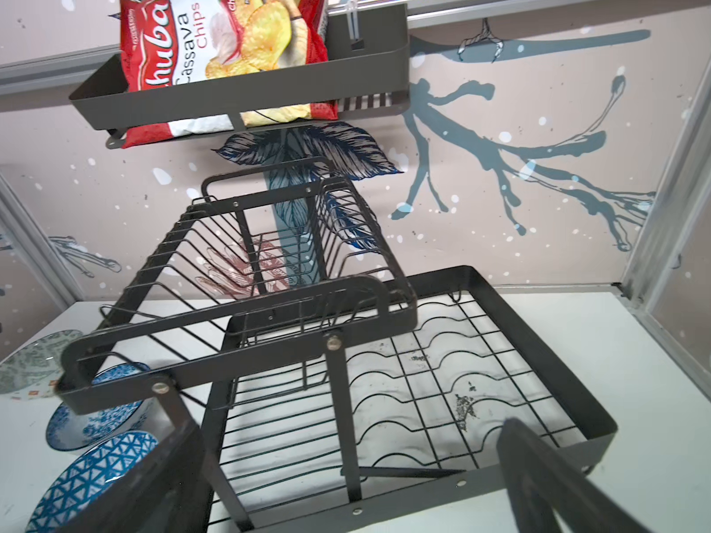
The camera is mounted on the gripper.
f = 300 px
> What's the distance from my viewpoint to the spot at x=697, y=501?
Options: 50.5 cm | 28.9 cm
28.9 cm
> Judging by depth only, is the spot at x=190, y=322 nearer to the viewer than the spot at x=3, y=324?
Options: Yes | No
Yes
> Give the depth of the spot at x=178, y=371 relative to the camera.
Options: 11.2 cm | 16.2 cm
16.2 cm
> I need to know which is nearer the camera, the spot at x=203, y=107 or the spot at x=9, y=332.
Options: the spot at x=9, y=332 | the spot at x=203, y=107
the spot at x=203, y=107
